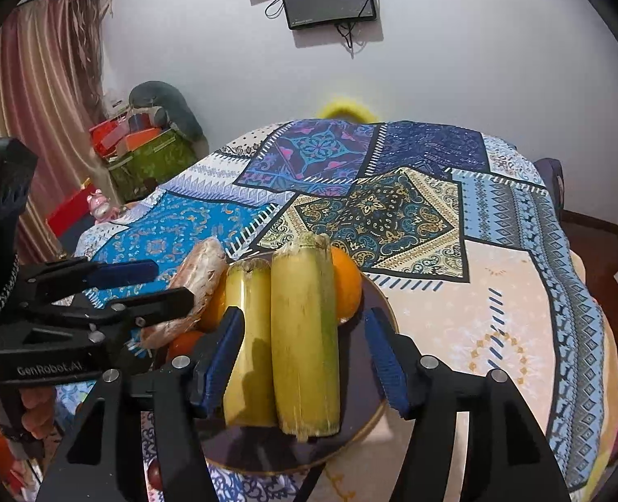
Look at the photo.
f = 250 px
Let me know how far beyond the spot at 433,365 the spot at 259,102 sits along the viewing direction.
The offset in depth of the spot at 259,102 relative to the spot at 433,365 is 109.5 cm.

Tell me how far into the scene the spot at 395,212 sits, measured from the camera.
The image puts the spot at 395,212 at a depth of 28.7 cm.

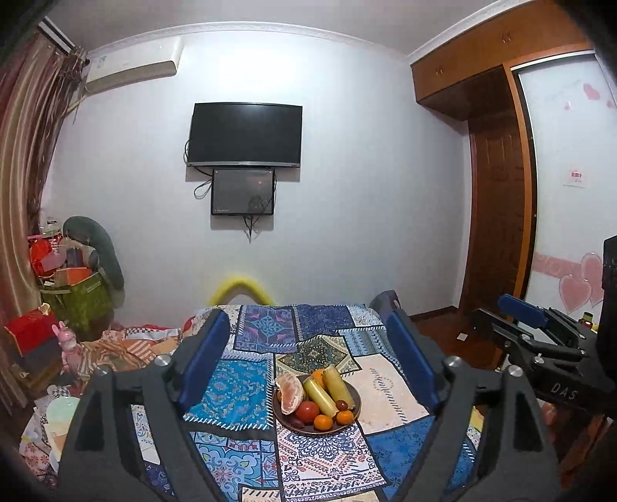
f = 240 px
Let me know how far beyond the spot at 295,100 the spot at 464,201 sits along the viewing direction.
The offset in depth of the spot at 464,201 relative to the spot at 295,100 is 55.0 cm.

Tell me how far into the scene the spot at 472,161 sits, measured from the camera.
The image puts the spot at 472,161 at a depth of 181.5 cm.

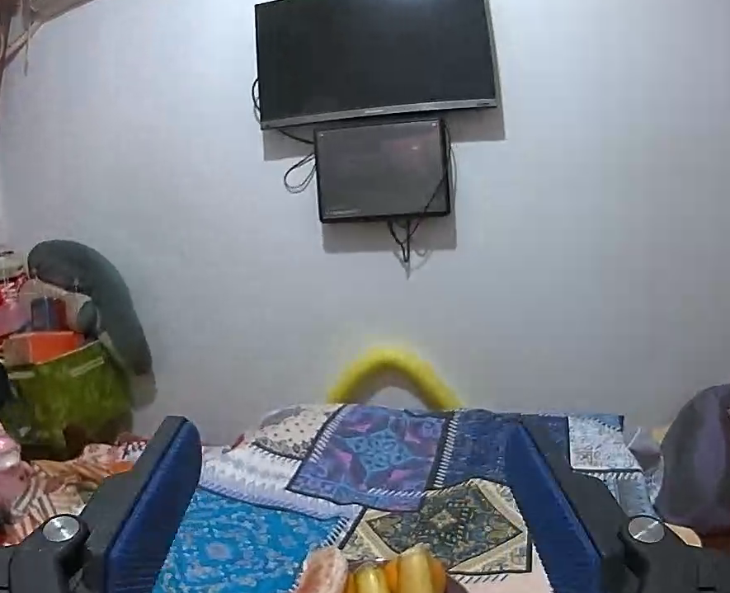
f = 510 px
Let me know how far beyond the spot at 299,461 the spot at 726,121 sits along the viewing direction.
The offset in depth of the spot at 726,121 relative to the spot at 299,461 is 50.6 cm.

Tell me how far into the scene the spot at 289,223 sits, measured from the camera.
The image puts the spot at 289,223 at a depth of 161.5 cm.

